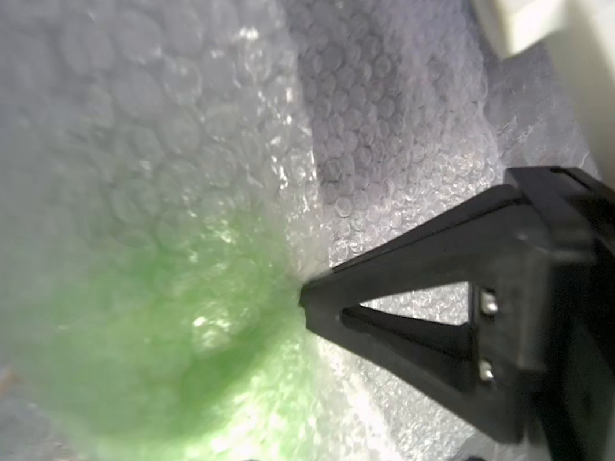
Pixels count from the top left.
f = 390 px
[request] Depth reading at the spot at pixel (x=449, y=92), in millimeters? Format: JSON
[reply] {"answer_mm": 233}
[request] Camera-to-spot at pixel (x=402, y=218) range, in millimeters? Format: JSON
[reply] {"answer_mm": 226}
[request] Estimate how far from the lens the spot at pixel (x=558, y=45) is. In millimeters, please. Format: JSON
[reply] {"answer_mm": 87}
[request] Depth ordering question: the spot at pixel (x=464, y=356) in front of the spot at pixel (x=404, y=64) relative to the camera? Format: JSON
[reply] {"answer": true}
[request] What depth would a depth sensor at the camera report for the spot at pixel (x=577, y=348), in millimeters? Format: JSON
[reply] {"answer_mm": 82}
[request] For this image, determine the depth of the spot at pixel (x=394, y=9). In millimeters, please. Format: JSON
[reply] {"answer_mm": 211}
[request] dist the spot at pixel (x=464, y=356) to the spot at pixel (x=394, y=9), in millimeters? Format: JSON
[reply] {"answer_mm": 175}
